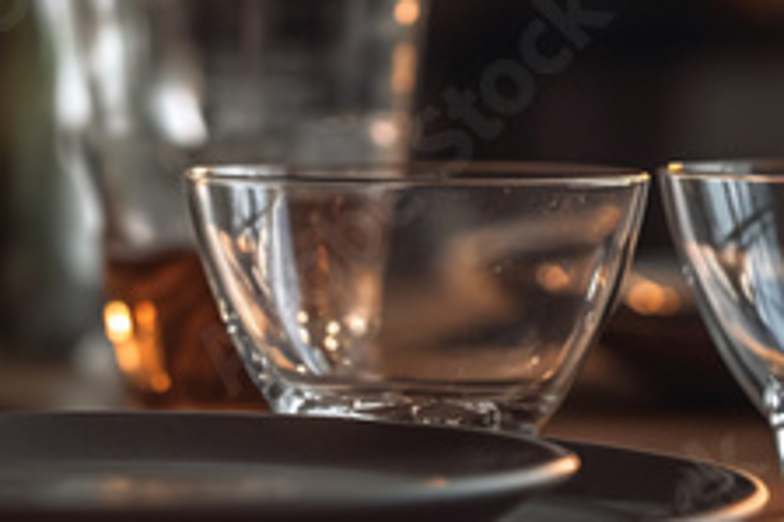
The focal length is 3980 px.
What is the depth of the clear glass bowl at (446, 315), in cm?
90.0
